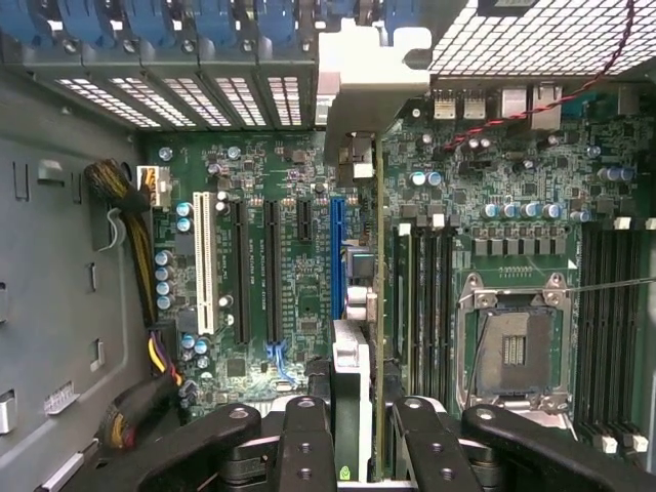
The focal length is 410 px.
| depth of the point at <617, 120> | 25.2 cm. |
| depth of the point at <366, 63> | 9.9 cm. |
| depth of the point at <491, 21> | 15.4 cm. |
